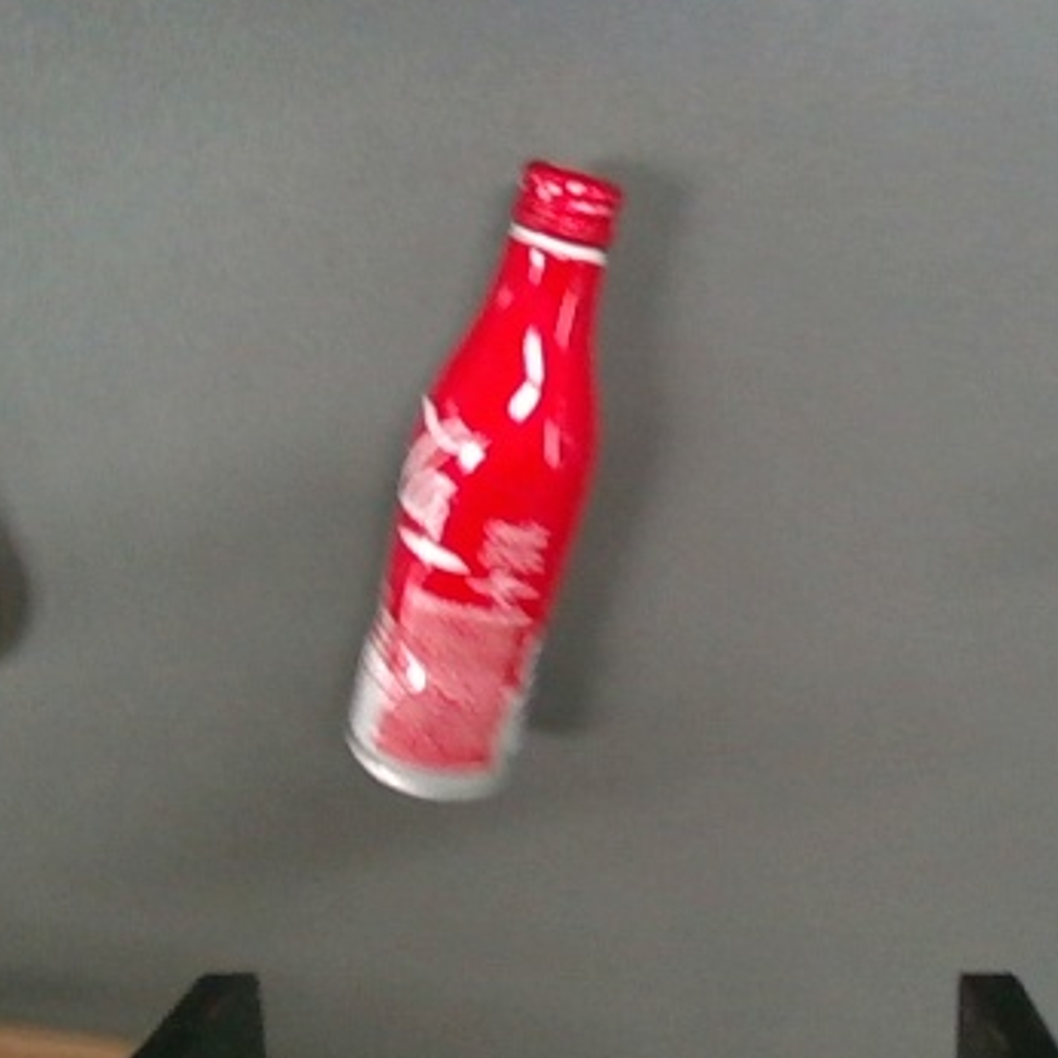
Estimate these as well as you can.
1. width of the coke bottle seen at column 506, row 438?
About 5.0 centimetres
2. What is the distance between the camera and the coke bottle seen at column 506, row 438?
About 32.4 centimetres
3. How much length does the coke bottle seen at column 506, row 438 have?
About 18.4 centimetres
